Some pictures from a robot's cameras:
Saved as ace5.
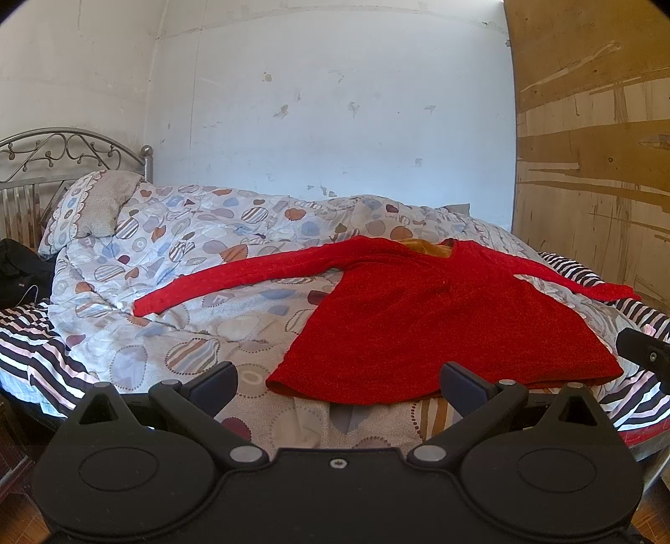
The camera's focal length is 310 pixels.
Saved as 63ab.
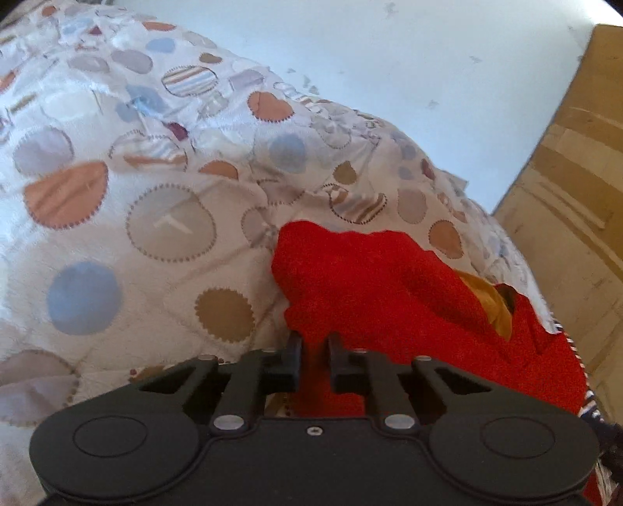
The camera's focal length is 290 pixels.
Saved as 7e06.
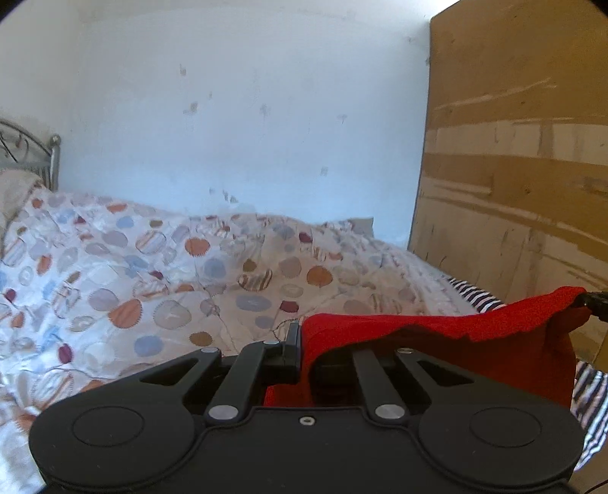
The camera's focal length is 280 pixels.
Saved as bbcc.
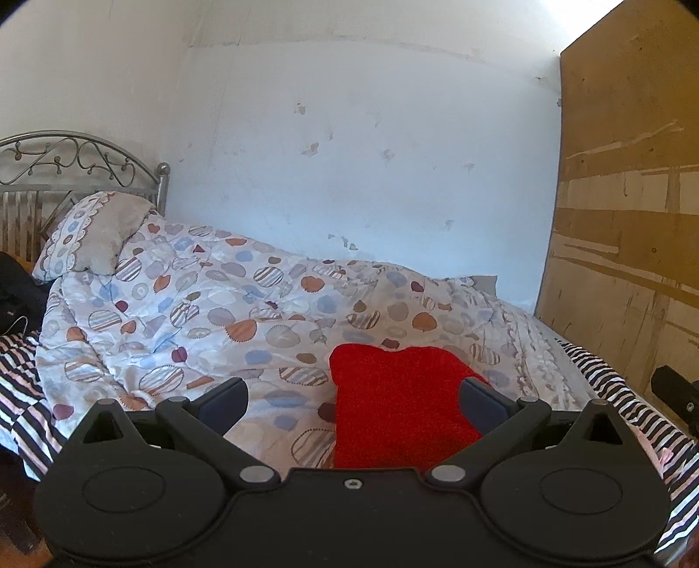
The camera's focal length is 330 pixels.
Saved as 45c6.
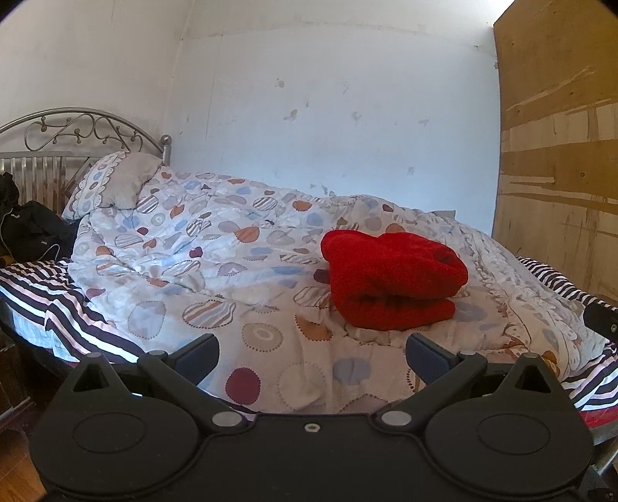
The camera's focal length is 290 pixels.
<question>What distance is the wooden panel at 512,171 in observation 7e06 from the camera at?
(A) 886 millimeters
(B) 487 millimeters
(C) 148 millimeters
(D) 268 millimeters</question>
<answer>A</answer>
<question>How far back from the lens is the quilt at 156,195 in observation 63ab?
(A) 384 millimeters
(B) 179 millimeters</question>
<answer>B</answer>
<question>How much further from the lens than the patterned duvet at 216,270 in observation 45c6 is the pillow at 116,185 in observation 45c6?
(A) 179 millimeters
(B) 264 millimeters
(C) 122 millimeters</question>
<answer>B</answer>
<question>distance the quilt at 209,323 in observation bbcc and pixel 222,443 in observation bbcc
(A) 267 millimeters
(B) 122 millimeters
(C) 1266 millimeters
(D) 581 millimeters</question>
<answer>D</answer>
